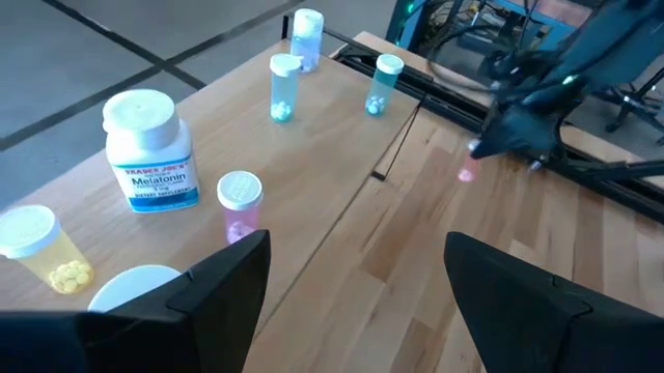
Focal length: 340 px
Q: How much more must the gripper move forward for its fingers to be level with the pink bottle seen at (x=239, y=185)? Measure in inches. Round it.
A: Approx. 4 in
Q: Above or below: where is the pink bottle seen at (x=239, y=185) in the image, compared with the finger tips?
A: Above
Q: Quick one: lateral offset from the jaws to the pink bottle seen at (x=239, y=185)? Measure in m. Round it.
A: 0.07 m left
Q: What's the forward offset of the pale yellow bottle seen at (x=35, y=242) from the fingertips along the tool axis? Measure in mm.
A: Approx. 46 mm
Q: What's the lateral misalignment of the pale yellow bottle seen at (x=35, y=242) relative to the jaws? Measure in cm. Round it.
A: 16 cm left
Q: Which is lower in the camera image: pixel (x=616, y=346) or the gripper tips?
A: Pixel (x=616, y=346)
